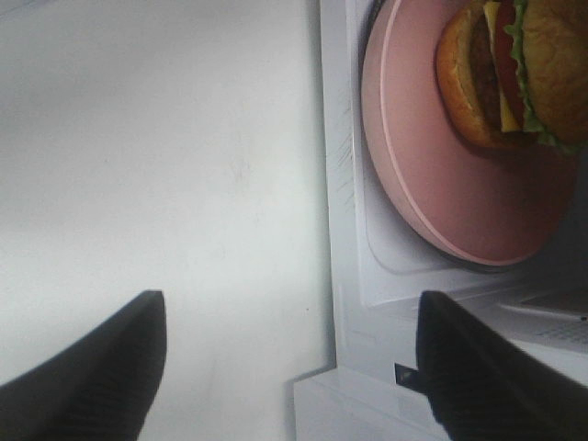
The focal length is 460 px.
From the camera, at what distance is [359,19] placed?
0.942ft

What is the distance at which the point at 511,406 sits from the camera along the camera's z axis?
0.077 m

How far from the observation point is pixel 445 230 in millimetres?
288

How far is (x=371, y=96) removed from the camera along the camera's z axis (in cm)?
25.2

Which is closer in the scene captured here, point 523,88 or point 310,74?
point 523,88

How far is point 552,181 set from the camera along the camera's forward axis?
1.158 ft

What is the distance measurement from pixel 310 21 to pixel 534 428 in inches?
12.04

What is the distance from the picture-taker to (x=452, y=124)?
0.316 meters

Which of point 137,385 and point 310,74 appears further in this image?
point 310,74

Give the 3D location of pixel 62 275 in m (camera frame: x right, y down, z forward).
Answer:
(-0.117, 0.037, 0.234)

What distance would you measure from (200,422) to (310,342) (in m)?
0.085

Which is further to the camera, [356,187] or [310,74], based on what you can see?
[310,74]

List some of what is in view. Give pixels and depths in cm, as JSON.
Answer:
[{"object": "burger", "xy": [537, 73], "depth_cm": 25.7}]

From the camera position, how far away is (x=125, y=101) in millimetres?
256

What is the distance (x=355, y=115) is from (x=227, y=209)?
98 millimetres

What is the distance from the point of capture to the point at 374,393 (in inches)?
9.11

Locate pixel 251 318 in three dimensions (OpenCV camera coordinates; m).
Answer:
(-0.027, 0.073, 0.290)

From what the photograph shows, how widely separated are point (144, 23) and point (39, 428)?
0.817 feet
